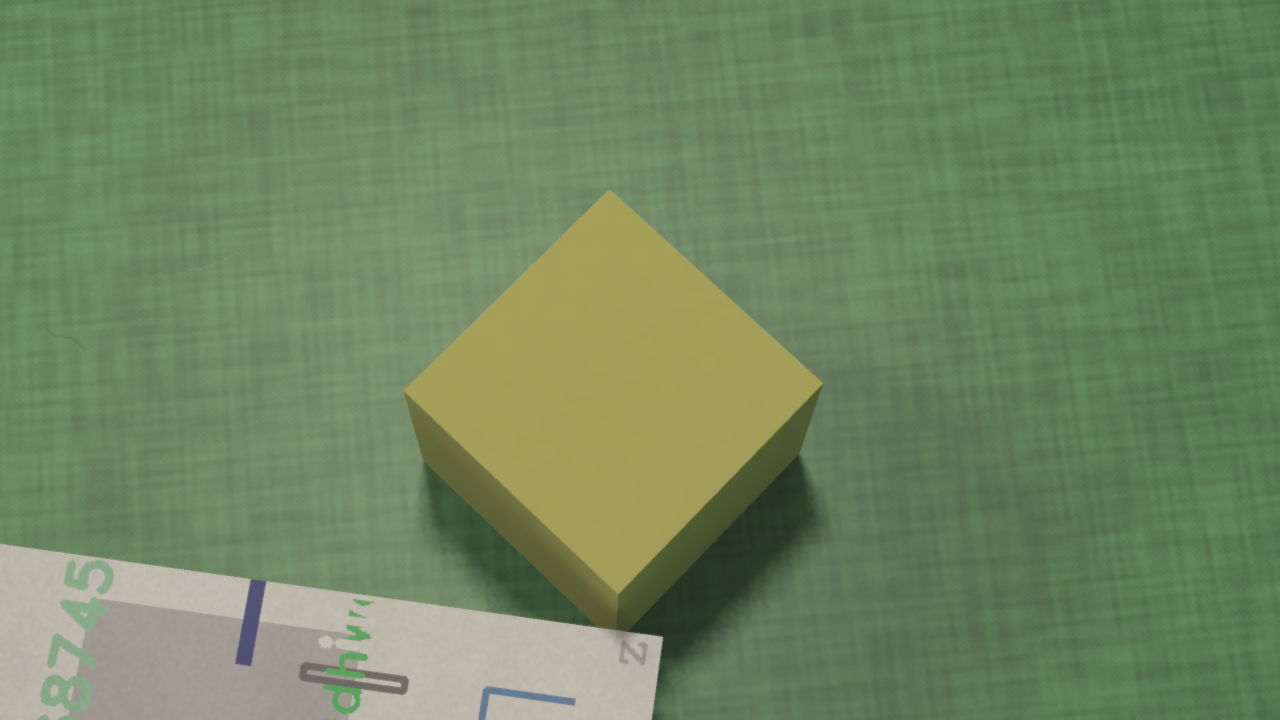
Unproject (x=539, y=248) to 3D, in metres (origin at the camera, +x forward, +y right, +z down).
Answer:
(0.407, -0.016, -0.018)

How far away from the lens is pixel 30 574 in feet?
1.189

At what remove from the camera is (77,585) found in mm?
362

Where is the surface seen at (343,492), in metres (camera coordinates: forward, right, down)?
(0.395, -0.047, 0.021)

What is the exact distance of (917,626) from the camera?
39.1 cm

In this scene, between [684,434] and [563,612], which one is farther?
[563,612]

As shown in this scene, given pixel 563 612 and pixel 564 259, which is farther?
pixel 563 612

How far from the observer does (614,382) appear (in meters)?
0.356

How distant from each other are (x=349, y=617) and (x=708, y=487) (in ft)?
0.185

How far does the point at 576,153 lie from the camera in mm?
411

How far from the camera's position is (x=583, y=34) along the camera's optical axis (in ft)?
1.369

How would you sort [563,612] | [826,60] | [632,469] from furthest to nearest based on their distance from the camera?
1. [826,60]
2. [563,612]
3. [632,469]

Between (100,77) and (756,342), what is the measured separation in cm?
12.8

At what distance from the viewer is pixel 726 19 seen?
0.418m

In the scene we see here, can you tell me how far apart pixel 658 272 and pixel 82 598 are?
3.80 inches

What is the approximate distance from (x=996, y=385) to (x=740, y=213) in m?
0.050

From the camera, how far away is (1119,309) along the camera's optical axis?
15.97 inches
